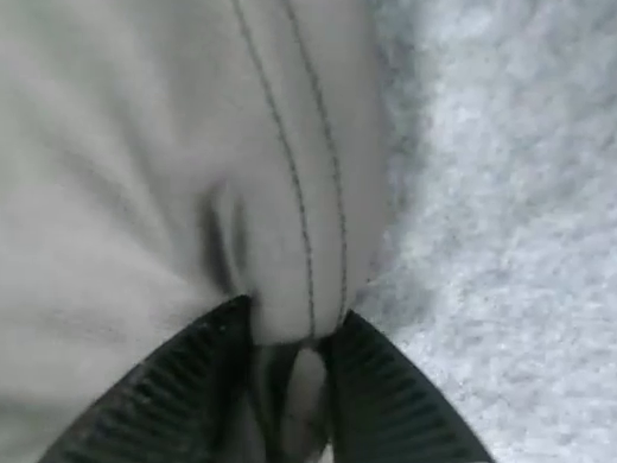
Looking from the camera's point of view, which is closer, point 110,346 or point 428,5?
point 428,5

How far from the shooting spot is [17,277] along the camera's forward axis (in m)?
0.126

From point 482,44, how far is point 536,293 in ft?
0.195

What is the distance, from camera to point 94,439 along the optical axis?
0.086 meters

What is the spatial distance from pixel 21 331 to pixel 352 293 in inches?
3.24

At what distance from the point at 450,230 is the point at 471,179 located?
1.2cm

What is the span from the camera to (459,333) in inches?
5.20

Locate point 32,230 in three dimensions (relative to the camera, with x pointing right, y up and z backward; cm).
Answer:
(-6.3, 0.0, -12.2)

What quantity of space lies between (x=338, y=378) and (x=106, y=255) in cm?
6.2

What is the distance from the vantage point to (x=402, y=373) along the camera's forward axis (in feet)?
0.342

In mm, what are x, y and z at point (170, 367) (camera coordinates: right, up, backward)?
(-27, -26, -104)

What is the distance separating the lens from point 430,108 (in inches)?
4.15

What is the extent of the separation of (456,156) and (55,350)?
107 mm

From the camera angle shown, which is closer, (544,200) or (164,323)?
(544,200)

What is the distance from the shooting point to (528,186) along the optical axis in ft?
0.363

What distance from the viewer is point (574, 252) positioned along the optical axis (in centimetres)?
11.9

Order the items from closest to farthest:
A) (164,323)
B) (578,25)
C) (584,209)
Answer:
(578,25) < (584,209) < (164,323)

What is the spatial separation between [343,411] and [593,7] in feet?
0.262

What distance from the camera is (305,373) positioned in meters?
0.114

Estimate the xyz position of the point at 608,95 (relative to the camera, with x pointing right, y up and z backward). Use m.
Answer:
(0.054, 0.024, -0.099)

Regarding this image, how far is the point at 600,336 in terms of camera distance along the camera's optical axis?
0.133 metres

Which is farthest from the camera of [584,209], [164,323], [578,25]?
[164,323]

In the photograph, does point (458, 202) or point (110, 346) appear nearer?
point (458, 202)
